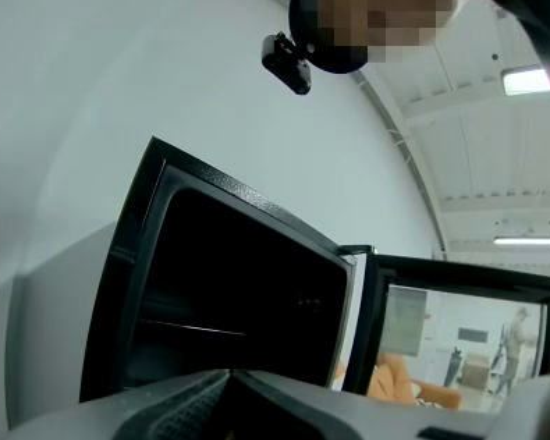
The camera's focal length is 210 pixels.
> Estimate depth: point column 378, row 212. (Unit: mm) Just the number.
1425
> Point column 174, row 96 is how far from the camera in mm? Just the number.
514
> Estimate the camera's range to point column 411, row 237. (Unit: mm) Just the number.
2053
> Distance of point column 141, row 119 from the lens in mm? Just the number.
441
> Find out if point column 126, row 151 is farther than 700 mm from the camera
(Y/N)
N
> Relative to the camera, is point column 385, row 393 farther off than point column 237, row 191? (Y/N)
Y
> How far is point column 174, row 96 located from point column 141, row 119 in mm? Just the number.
127
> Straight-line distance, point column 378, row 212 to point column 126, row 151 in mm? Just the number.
1446
